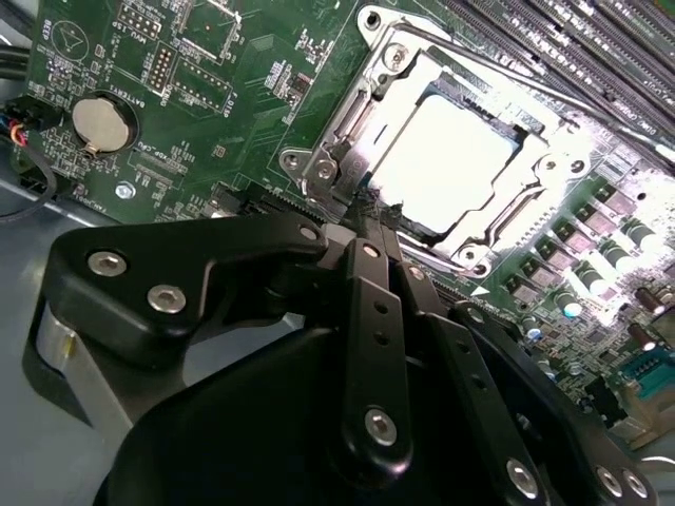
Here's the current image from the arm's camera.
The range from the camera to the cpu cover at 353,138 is 15.0 cm.
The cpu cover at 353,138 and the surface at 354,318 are 8.5 cm apart.
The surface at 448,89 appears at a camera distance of 14.1 cm.
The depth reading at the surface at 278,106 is 15.1 cm.
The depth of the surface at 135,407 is 6.5 cm.
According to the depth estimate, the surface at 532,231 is 17.2 cm from the camera.
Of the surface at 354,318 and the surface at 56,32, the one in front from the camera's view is the surface at 354,318.
